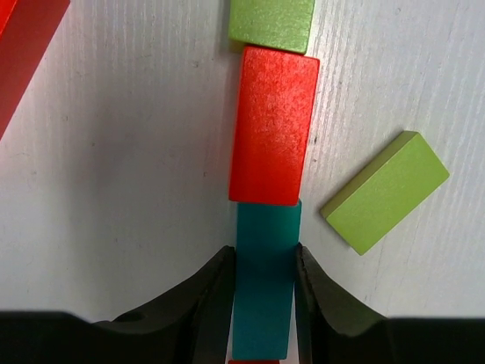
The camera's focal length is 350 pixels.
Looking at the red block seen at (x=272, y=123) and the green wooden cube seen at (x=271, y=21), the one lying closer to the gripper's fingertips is the red block.
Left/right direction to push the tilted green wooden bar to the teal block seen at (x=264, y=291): left.
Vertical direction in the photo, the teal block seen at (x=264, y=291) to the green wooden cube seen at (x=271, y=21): up.
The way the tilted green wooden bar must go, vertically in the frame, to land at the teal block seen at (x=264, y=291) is down.
